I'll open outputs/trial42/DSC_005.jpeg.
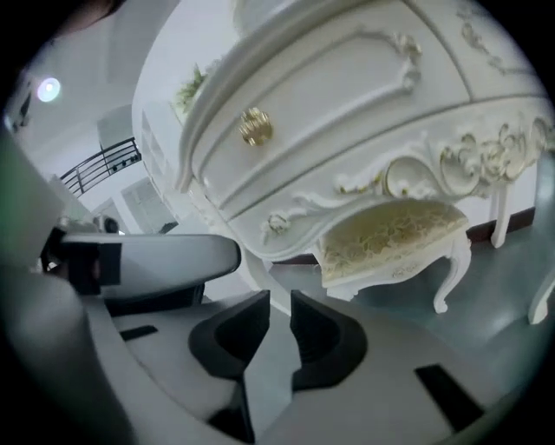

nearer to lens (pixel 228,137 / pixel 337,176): pixel 337,176
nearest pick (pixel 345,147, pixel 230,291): pixel 345,147
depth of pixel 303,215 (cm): 15
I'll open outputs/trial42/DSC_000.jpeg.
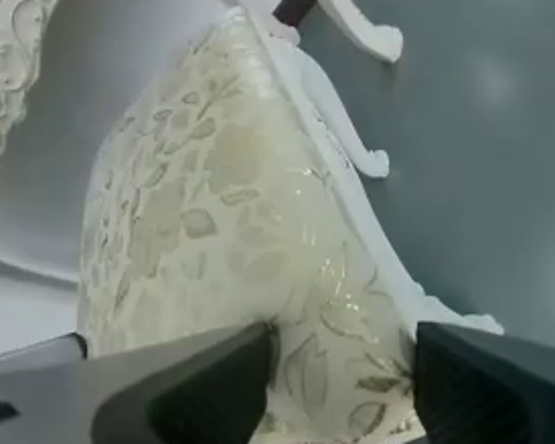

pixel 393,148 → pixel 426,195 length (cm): 13
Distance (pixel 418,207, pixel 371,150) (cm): 17
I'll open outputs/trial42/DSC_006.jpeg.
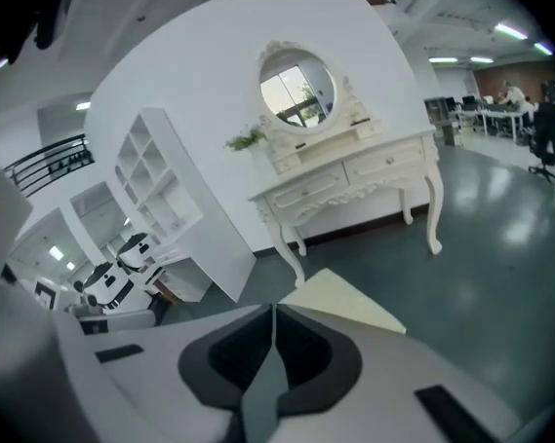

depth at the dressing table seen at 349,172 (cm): 65
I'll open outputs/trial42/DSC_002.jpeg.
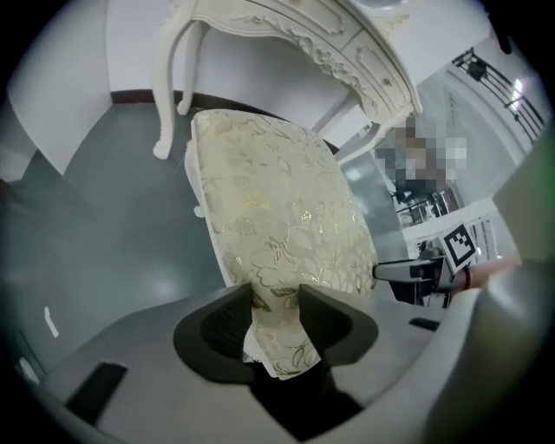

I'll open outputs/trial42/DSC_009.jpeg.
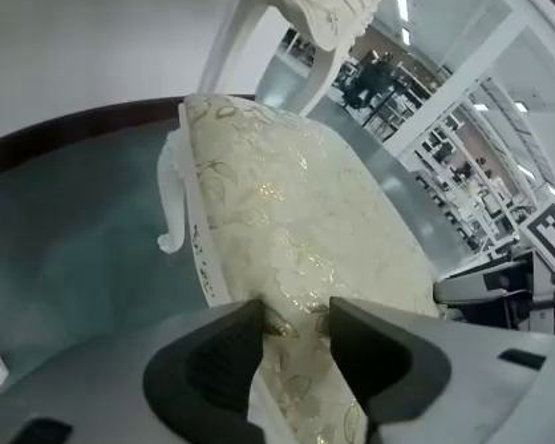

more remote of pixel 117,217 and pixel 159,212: pixel 159,212
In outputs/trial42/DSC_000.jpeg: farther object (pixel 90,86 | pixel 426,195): pixel 90,86
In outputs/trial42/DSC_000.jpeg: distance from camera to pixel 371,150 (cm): 65
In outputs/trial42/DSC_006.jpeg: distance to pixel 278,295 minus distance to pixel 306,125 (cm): 24
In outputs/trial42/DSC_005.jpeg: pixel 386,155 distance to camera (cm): 8
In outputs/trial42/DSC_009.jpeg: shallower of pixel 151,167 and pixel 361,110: pixel 151,167
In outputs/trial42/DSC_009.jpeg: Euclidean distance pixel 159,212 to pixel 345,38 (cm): 71
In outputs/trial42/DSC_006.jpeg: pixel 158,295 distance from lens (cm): 167
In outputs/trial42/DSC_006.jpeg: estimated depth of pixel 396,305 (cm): 65
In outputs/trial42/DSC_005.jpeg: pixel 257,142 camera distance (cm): 13
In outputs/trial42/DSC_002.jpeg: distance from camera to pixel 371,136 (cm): 52
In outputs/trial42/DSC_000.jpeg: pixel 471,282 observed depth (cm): 49
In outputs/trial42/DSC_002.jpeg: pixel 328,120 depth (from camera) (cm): 76
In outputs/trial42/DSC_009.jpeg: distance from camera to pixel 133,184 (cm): 58
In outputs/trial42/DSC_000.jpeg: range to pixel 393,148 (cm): 62
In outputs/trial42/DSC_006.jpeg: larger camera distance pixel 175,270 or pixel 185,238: pixel 175,270
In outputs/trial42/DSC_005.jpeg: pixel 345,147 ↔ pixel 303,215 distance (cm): 8
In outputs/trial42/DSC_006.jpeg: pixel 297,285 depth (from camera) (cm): 109
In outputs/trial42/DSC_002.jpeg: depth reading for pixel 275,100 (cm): 71
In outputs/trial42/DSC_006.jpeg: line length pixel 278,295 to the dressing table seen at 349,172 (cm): 104
